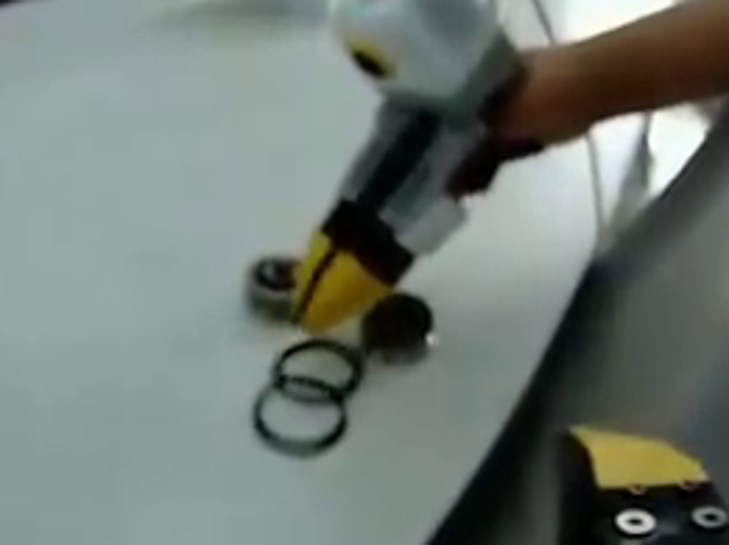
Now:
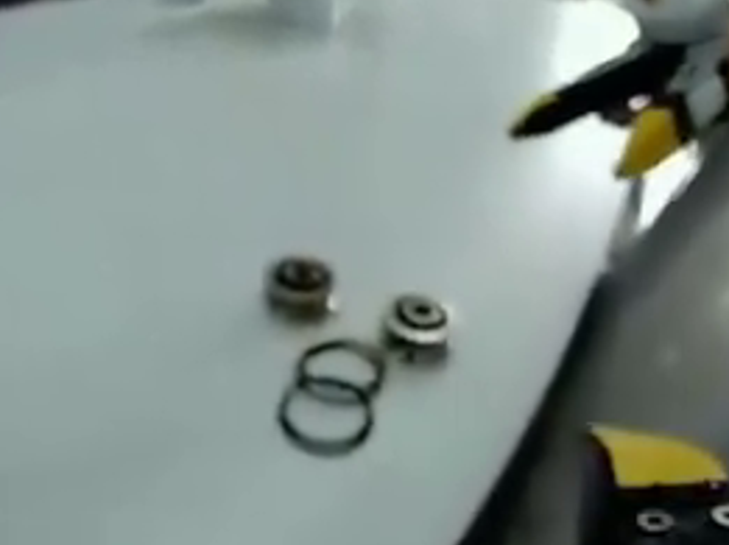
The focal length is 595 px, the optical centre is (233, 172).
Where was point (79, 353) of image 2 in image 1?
[66, 356]
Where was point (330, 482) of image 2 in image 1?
[304, 482]
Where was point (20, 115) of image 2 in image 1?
[17, 117]
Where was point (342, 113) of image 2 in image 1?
[335, 102]
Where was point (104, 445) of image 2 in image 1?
[86, 446]
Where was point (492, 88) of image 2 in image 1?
hidden
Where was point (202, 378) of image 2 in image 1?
[182, 378]
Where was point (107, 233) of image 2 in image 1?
[96, 234]
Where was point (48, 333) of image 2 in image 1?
[37, 337]
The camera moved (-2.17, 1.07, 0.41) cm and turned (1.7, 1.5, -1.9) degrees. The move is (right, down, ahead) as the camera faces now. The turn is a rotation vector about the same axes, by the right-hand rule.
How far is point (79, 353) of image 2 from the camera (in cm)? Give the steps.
Match in image 1: (66, 356)
Lens distortion: too large to triangulate
Estimated depth ≈ 29.6 cm
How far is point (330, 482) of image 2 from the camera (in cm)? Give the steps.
Match in image 1: (304, 482)
Lens distortion: too large to triangulate
Estimated depth ≈ 22.7 cm
